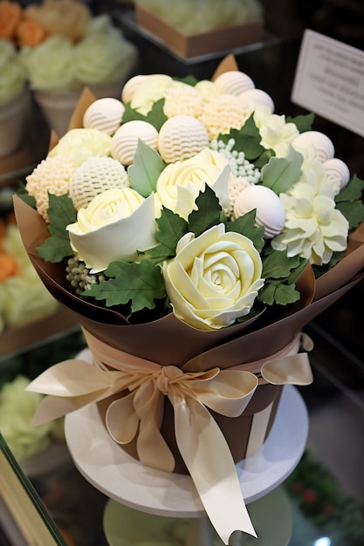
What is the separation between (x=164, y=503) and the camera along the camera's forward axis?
2.20 feet

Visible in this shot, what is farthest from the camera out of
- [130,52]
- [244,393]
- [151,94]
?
[130,52]

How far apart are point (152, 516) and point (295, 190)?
15.7 inches

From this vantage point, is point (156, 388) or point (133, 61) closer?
point (156, 388)

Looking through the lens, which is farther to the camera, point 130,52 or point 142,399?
point 130,52

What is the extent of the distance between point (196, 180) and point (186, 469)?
1.06 feet

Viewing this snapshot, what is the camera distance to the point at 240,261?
55 centimetres

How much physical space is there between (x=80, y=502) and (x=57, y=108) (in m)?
0.73

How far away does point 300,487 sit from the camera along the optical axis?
0.77 metres

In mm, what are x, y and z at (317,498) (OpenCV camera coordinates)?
(163, 272, 770)

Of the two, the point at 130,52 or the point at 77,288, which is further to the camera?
the point at 130,52

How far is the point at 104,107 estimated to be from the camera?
70cm

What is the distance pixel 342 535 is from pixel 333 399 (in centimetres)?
22

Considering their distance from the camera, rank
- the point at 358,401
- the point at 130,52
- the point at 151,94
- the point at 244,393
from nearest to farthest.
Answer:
1. the point at 244,393
2. the point at 151,94
3. the point at 358,401
4. the point at 130,52

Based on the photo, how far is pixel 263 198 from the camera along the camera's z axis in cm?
59

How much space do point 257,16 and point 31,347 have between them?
657 mm

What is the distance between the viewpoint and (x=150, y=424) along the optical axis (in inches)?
25.9

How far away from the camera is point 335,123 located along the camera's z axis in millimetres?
885

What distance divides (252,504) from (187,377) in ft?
0.66

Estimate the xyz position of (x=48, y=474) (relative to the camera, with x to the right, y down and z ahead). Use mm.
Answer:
(-164, 247, 782)

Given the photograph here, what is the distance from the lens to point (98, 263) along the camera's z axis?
581mm

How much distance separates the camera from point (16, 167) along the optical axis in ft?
3.94

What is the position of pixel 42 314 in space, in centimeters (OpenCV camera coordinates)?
(-25, 7, 112)
